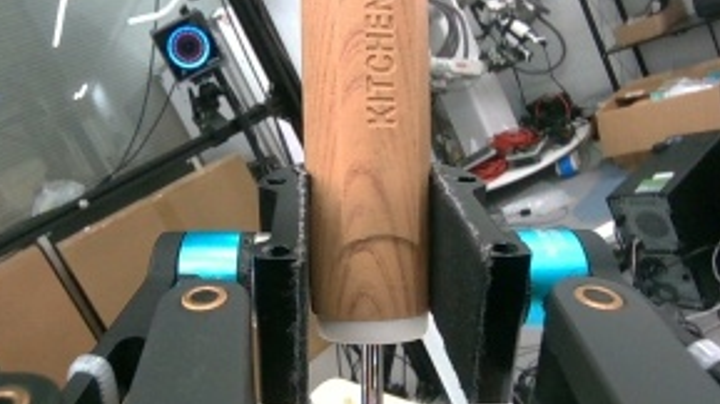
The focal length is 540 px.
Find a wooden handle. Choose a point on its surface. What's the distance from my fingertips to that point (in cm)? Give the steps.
Where the fingertips would meet: pixel (354, 222), depth: about 11.2 cm
Wooden handle: pixel (364, 21), depth: about 9.7 cm
Forward = object depth - fingertip depth = 9.7 - 11.2 = -1.5 cm
Right of the fingertips: about 0.1 cm
Down from the fingertips: about -3.7 cm
Distance = sqrt(forward^2 + right^2 + down^2) = sqrt((-1.5)^2 + 0.1^2 + (-3.7)^2) = 4.0 cm
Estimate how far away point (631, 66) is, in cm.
265.1
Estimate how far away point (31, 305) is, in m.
1.77
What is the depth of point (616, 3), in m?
2.61
